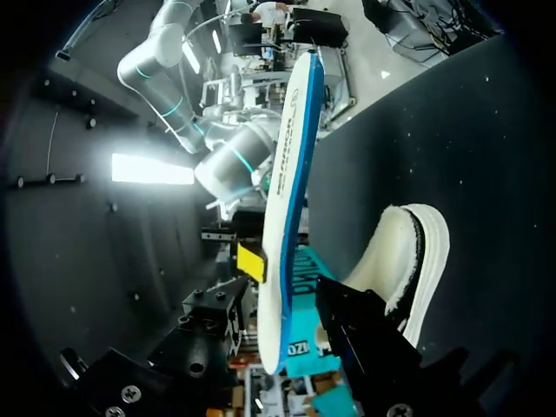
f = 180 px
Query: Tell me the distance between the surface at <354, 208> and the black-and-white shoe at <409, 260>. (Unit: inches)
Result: 8.4
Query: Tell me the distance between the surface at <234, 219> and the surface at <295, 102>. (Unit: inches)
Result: 6.8
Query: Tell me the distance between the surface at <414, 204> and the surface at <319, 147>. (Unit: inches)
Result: 16.1
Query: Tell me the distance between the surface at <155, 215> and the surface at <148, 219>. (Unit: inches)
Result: 7.4
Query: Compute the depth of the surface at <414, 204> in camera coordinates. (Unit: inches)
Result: 6.2
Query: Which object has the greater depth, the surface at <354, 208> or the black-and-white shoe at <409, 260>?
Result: surface at <354, 208>
